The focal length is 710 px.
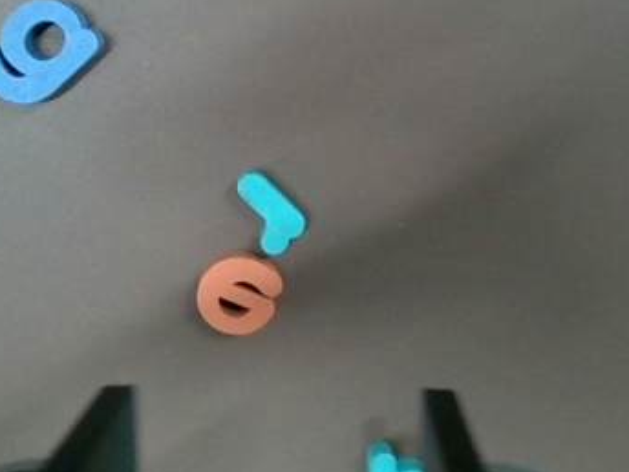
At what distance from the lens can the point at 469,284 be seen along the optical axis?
9.56 inches

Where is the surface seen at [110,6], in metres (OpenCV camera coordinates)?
(-0.061, -0.069, 0.206)

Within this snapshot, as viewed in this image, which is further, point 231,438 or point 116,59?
point 231,438

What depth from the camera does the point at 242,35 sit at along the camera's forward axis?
8.38 inches

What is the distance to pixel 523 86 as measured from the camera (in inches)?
8.93

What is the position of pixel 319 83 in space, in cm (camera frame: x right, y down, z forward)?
(0.1, -4.8, 21.9)

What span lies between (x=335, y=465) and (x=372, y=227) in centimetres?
8.6

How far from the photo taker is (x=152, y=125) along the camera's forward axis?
21.7cm

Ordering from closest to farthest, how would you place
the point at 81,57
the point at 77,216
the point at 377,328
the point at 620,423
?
the point at 81,57
the point at 77,216
the point at 377,328
the point at 620,423

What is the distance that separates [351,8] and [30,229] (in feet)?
0.397

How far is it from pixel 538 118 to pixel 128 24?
5.28 inches

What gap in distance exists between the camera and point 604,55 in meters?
0.227

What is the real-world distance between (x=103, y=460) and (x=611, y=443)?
0.197 metres

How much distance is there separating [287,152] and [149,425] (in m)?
0.102

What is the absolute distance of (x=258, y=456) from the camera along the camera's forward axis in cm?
25.1

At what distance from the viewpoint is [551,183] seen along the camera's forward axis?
9.32 inches

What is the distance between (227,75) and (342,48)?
3.7 centimetres

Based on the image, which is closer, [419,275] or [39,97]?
[39,97]

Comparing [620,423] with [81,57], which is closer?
[81,57]

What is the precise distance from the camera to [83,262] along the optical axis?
22.6 centimetres

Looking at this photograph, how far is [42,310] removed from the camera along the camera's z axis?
0.229 meters

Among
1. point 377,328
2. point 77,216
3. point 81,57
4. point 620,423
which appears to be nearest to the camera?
point 81,57

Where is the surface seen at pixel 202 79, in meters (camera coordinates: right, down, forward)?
(-0.035, -0.048, 0.215)
